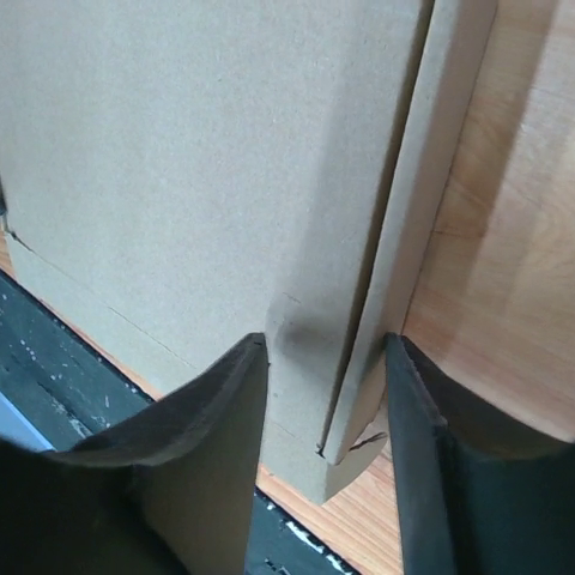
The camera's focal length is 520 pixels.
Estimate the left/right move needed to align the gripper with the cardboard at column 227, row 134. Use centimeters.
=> 2.2 cm left
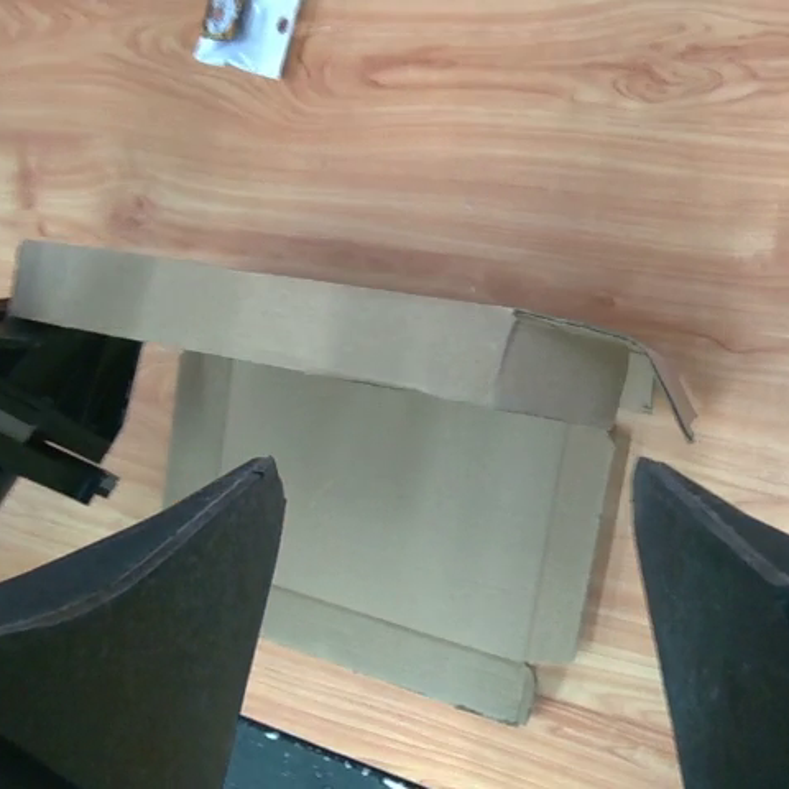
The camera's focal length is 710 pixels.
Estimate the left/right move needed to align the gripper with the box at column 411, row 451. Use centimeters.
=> 1.6 cm left
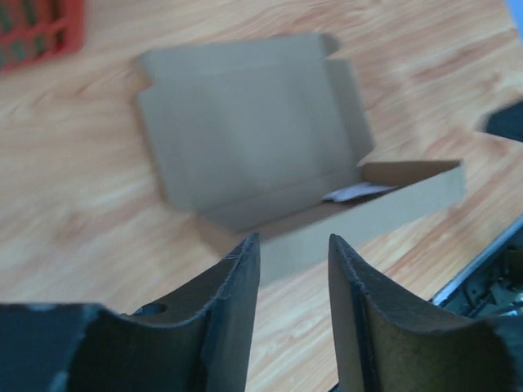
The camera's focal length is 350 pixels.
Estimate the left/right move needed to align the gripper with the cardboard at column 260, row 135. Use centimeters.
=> 3.7 cm left
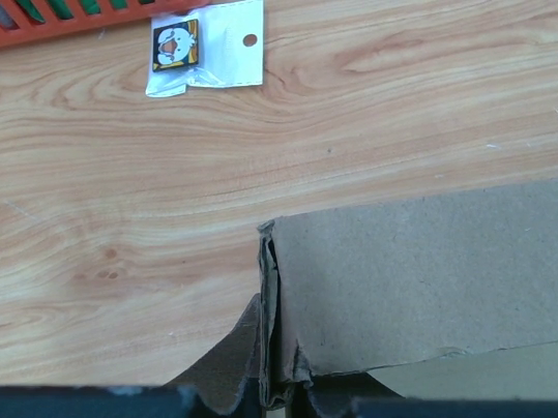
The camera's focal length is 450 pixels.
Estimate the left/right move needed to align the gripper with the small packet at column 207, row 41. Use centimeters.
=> 3.9 cm left
